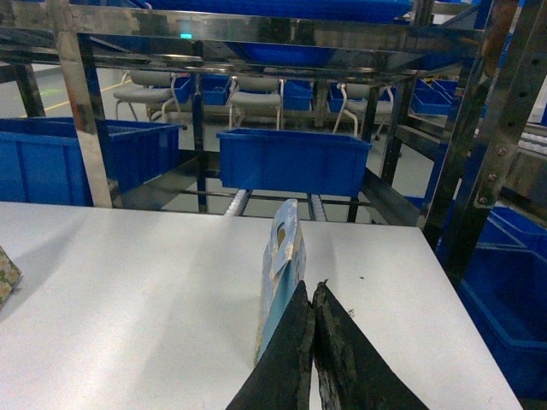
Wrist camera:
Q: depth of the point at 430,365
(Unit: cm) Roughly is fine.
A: About 39 centimetres.
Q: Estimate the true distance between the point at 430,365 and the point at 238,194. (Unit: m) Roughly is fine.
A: They're about 0.74 metres apart.
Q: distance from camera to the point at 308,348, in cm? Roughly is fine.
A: Depth: 7 centimetres.
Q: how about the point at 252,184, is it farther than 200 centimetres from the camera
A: nope
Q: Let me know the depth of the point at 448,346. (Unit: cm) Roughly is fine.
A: 41 centimetres.
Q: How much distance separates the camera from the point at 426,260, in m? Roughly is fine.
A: The point at 426,260 sits about 0.56 metres away.
